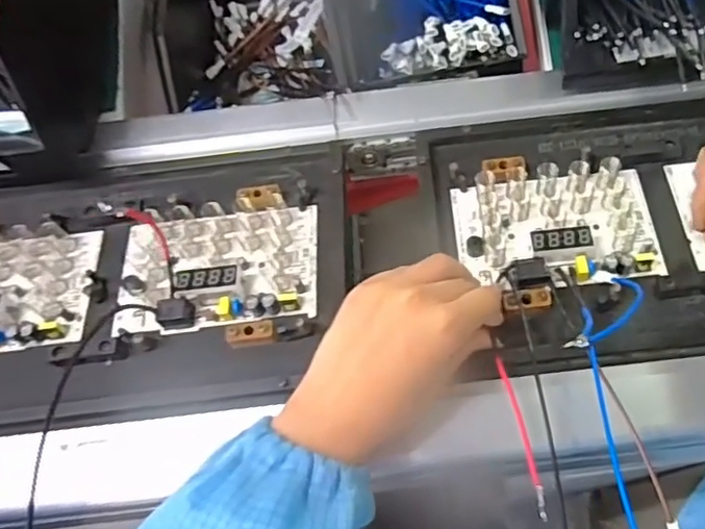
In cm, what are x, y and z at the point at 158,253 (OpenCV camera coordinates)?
(-13.4, -0.7, 46.0)

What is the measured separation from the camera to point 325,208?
1.492 ft

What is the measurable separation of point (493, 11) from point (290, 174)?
0.828ft

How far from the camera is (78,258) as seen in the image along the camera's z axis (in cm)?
47.5

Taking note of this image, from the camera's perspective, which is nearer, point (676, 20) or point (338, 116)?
point (676, 20)

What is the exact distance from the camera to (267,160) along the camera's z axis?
0.489 metres

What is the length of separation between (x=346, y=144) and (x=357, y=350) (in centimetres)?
22.2

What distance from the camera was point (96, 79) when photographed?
0.530 metres

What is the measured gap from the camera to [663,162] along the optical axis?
41.6cm

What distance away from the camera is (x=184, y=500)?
0.293m

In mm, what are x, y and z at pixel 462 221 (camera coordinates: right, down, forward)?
(81, -31, 427)

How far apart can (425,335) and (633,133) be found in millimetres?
259

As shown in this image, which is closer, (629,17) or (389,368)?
(389,368)

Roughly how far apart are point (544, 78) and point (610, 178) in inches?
5.14

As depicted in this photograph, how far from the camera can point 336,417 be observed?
306mm

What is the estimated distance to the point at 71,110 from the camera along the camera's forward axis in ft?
1.641

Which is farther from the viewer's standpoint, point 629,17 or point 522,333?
point 629,17

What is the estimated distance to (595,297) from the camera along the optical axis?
0.370 metres

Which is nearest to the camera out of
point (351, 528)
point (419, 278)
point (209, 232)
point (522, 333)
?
point (351, 528)

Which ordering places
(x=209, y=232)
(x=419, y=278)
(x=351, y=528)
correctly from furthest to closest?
1. (x=209, y=232)
2. (x=419, y=278)
3. (x=351, y=528)

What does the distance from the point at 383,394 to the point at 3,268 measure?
0.321 meters

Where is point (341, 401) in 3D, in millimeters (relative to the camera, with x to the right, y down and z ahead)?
(-4, 69, 308)

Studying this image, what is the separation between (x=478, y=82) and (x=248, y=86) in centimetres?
23.9
